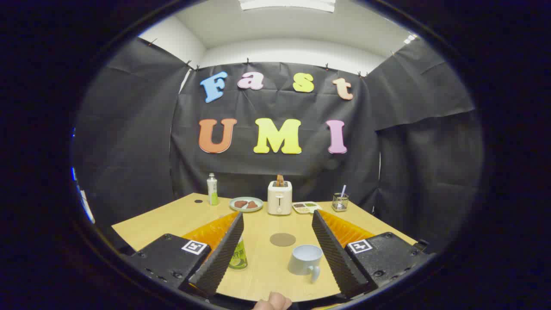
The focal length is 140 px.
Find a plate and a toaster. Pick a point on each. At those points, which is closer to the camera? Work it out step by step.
Plate: pixel (246, 204), depth ≈ 76.5 cm
Toaster: pixel (280, 197), depth ≈ 64.1 cm
Comparison: 64.1 < 76.5
Closer: toaster
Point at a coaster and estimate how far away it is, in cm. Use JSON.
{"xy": [282, 239], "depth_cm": 41.9}
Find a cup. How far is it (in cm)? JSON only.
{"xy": [305, 259], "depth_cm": 21.9}
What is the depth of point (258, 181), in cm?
95.1
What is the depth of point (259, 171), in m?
0.960
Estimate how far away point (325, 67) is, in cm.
106.8
